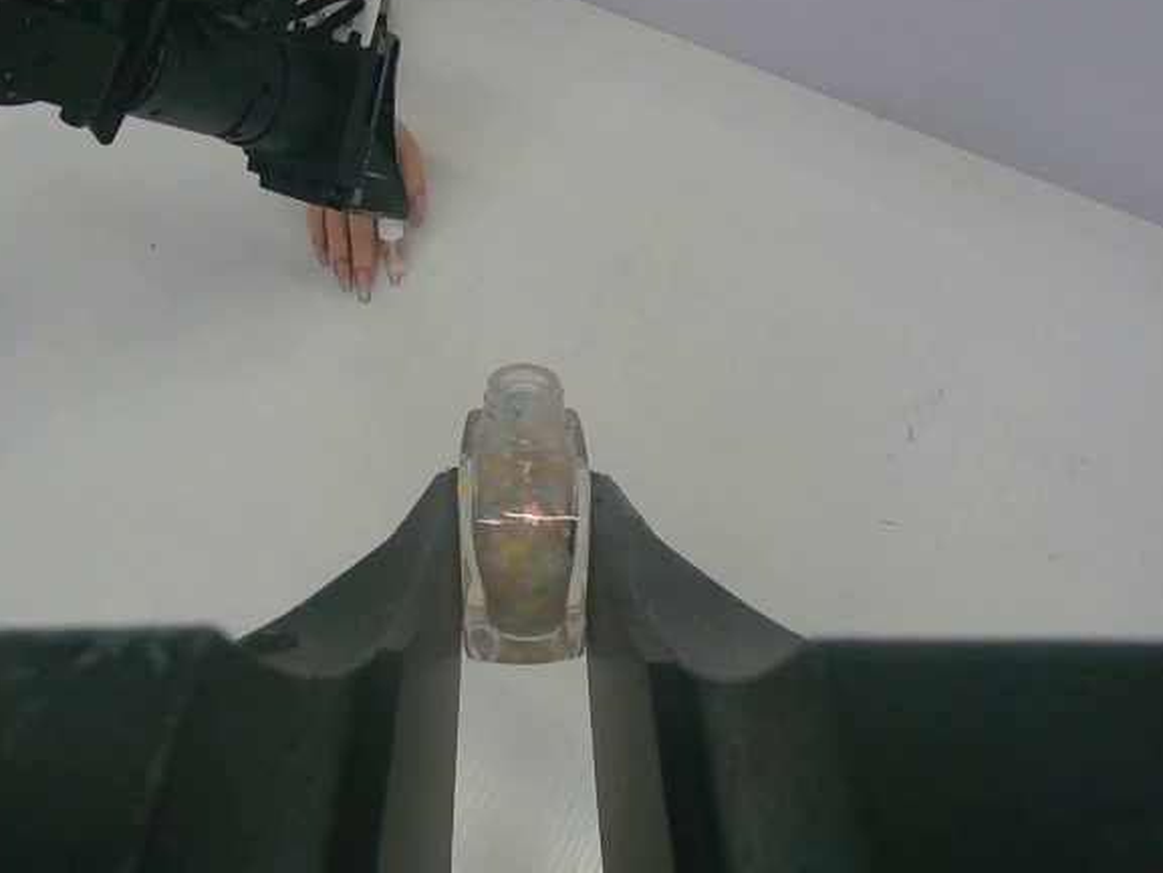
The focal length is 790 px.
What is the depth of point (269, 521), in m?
0.455
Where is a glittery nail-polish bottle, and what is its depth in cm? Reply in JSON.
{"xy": [525, 474], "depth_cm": 12.4}
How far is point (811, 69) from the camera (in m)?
0.661
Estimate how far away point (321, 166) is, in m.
0.418
